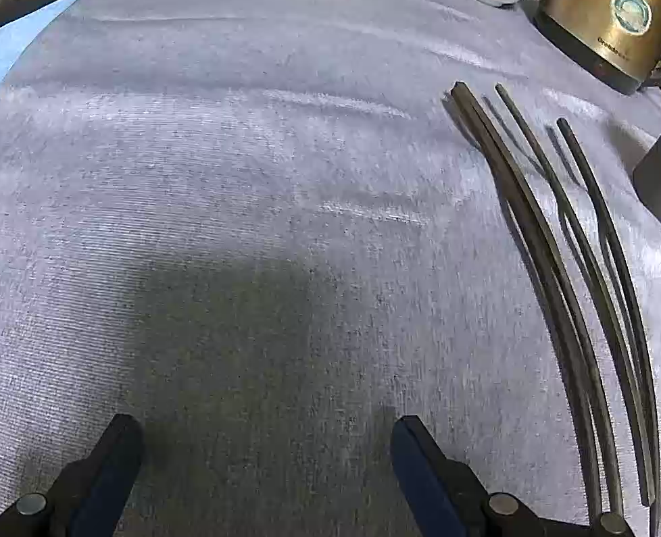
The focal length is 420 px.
Order the surface at (561, 298) and the surface at (382, 517) by distance to the camera: which is closest?

the surface at (382, 517)

Order the surface at (468, 134) and the surface at (215, 481) by distance to the camera: which is closest?

the surface at (215, 481)

Order the surface at (148, 238) and the surface at (549, 319) by distance to the camera: which is closest?

the surface at (148, 238)

What depth does the camera see the surface at (476, 313) at? I need it in centimetres.

approximately 15.5 cm

